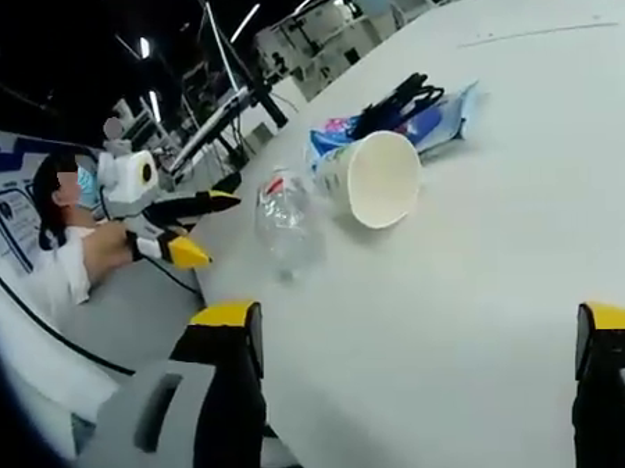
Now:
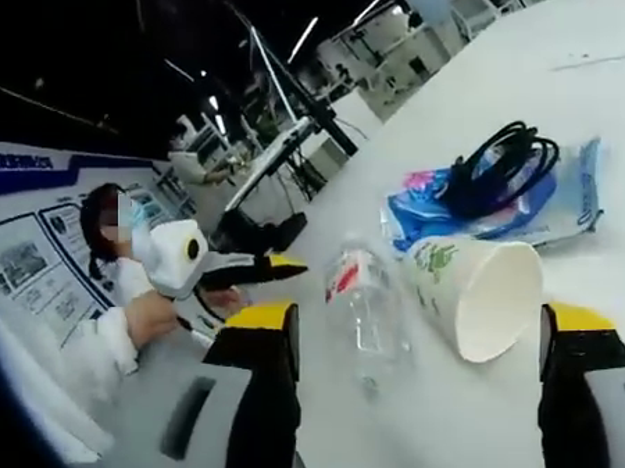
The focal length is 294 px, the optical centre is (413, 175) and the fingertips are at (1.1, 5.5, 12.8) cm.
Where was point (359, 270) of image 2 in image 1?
[283, 181]
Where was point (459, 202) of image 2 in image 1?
[364, 131]
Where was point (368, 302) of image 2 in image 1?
[288, 199]
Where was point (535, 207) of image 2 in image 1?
[422, 131]
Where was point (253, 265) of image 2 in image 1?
[195, 198]
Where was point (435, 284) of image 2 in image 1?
[336, 165]
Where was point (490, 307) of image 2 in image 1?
[377, 180]
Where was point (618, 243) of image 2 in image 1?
[481, 150]
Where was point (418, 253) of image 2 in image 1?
[328, 154]
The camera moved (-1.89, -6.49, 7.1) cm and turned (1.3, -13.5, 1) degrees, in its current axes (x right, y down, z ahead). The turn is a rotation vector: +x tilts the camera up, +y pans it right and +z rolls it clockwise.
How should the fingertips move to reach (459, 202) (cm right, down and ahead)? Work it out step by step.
Same point in image 1: (364, 131)
Lens distortion: small
Without the rotation = (364, 131) rotated by (-1.3, 13.5, -1) degrees = (433, 139)
Parallax in y = 139 − 202 = -63 px
Pixels from centre = 139 − 175 = -36 px
Depth = (focal length × move down − pixels from centre × move ahead) / parallax = (294 × (-6.49) − (-36) × 7.1) / (-63) = (-1908.06 − (-255.6)) / (-63) = -1652.46 / (-63) = 26.2 cm
Right of the camera = (x − centre x) × depth / focal length = (459 − 413) × 26.2 / 294 = 4.1 cm
Down from the camera = (y − centre y) × depth / focal length = (202 − 175) × 26.2 / 294 = 2.4 cm
From the fingertips = (right, down, depth) − fingertips = (4.1, 2.4, 26.2) − (1.1, 5.5, 12.8) = (3.0, -3.1, 13.4) cm
If I closed now, would that point be between the fingertips? no
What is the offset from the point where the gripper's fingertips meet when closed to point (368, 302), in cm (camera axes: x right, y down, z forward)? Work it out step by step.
Same point in image 1: (288, 199)
Lens distortion: too large to triangulate
Depth ≈ 20.5 cm
Right of the camera ≈ -3.4 cm
Down from the camera ≈ 9.6 cm
From the fingertips = (right, down, depth) − fingertips = (-3.4, 9.6, 20.5) − (1.1, 5.5, 12.8) = (-4.5, 4.1, 7.7) cm
If I closed now, would that point be between the fingertips? no
